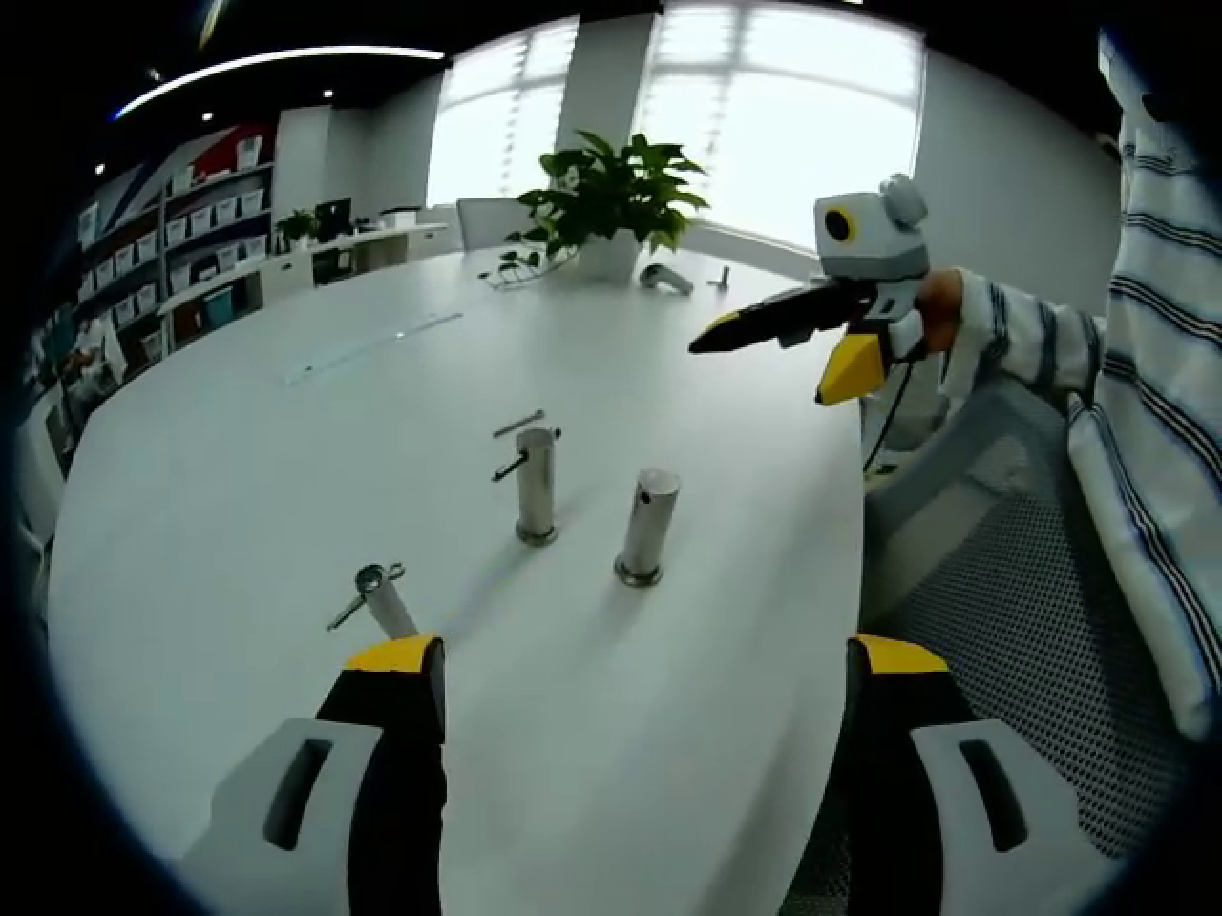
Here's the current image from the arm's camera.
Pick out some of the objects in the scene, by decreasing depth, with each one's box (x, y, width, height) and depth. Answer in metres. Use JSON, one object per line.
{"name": "green potted plant", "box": [495, 132, 213, 152], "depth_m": 0.711}
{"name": "silver metal cylinder", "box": [516, 427, 43, 119], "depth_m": 0.216}
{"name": "silver metal cylinder", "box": [615, 469, 65, 119], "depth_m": 0.175}
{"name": "silver metal cylinder", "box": [355, 565, 63, 74], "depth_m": 0.113}

